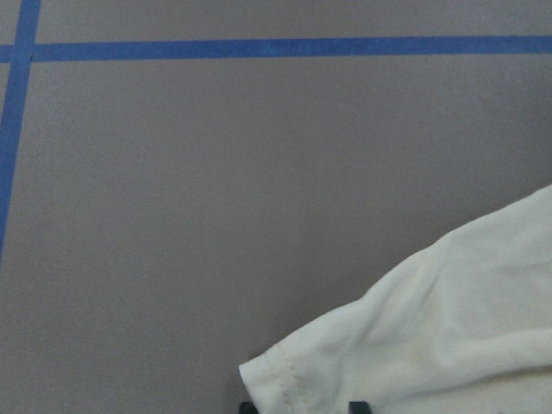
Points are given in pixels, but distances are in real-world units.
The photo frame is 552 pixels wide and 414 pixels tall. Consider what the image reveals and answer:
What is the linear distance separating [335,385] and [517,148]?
5.15 inches

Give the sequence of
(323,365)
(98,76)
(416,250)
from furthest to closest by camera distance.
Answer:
1. (98,76)
2. (416,250)
3. (323,365)

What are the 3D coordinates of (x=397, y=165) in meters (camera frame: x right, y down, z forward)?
(0.054, -0.020, 0.179)

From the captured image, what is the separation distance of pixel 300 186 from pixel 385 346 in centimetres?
7.3

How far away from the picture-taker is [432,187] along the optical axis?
0.176m

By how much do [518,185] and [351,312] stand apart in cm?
9.6

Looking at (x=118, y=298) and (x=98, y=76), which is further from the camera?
(x=98, y=76)

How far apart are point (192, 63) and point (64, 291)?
0.117m

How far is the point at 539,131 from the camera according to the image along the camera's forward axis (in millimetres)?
182

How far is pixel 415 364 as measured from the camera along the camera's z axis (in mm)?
152

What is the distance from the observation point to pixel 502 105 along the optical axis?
0.185m

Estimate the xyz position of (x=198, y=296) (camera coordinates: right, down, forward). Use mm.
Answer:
(-32, 36, 166)

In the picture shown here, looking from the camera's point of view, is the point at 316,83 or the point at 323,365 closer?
the point at 323,365

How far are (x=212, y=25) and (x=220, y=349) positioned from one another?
0.495 ft

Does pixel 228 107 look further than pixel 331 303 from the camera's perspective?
Yes

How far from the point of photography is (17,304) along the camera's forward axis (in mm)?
166

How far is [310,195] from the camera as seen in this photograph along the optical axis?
17.6 centimetres

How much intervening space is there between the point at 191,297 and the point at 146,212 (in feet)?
0.137

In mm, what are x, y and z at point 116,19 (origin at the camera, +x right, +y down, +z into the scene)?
(-79, -94, 197)

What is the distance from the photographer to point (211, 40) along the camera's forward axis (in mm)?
194

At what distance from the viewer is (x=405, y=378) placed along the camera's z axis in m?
0.151

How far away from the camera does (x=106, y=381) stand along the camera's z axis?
0.158 m

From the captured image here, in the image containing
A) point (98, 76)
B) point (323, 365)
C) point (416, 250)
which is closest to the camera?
point (323, 365)
